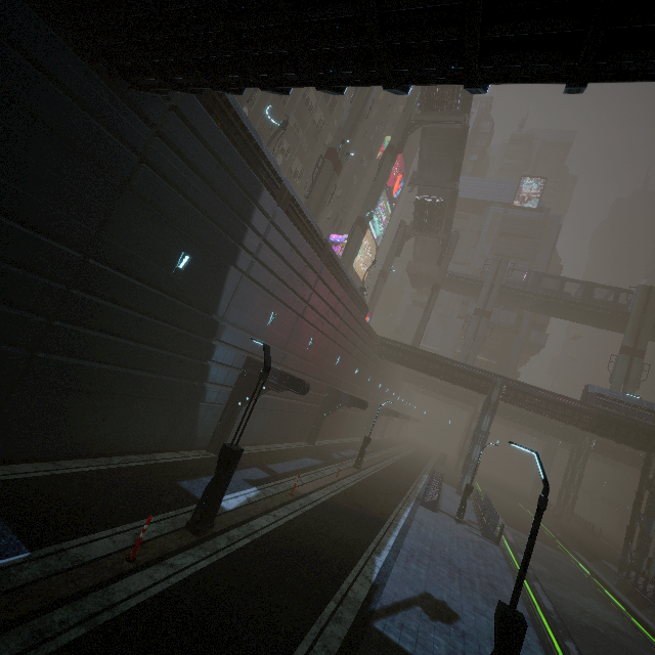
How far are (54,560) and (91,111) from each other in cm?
1015

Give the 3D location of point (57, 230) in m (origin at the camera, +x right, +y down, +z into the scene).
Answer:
(-6.90, -2.48, 8.38)

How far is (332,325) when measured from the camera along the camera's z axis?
24750 millimetres

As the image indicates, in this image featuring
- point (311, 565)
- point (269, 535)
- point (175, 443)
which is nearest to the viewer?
point (311, 565)

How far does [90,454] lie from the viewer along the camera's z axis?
436 inches

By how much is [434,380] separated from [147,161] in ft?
167

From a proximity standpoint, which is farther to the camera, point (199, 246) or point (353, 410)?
point (353, 410)

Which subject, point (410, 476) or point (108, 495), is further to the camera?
point (410, 476)

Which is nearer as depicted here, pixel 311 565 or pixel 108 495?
pixel 108 495

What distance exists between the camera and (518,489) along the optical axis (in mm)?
61812

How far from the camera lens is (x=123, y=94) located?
28.3 feet

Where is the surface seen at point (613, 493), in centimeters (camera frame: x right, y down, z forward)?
(5323, 3094, 6094)

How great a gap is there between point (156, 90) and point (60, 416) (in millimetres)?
9542

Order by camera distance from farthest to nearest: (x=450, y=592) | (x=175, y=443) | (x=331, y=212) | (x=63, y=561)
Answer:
(x=331, y=212) > (x=175, y=443) > (x=450, y=592) > (x=63, y=561)

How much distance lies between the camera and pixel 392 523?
16.4 m

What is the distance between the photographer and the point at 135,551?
734 centimetres

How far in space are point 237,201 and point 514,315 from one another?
5283 centimetres

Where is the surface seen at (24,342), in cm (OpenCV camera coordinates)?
(-767, 38, 828)

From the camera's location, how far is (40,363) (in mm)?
8734

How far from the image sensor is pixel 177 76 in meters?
7.12

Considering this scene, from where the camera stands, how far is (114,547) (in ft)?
24.7

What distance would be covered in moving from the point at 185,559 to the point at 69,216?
9.18 meters

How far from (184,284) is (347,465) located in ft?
61.5
